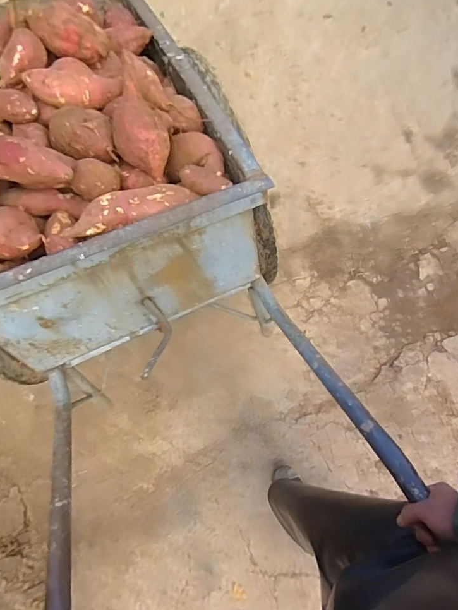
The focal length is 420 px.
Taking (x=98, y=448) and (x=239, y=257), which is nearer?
(x=239, y=257)

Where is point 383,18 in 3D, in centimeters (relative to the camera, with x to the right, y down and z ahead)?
(75.7, -139.2, 197.3)

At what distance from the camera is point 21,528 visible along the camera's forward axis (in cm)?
134.5

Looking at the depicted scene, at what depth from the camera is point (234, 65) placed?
1.891 meters

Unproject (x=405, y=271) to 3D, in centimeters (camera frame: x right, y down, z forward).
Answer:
(71.0, -13.4, 162.4)

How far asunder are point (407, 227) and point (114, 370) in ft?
4.166

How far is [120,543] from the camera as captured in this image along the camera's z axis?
4.290 ft

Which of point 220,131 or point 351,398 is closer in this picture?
point 351,398

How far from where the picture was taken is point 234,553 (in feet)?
4.193

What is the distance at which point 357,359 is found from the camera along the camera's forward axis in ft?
4.903

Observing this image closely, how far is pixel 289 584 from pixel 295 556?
0.245ft

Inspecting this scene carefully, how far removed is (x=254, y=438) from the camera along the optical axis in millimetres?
1413

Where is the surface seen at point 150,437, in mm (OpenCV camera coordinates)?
(-257, 442, 1431)

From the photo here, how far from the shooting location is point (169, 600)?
1.247m

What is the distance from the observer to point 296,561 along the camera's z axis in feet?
4.148

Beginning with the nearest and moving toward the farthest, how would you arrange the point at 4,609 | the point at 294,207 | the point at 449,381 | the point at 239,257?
the point at 239,257
the point at 4,609
the point at 449,381
the point at 294,207

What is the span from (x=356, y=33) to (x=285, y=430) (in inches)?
72.26

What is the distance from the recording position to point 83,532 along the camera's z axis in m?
1.314

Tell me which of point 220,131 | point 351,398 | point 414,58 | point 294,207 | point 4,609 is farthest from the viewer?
point 414,58

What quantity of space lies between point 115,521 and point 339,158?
5.106 feet

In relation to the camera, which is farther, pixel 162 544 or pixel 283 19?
pixel 283 19

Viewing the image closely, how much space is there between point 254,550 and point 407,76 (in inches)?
78.12

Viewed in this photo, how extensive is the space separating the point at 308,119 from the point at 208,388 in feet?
3.974
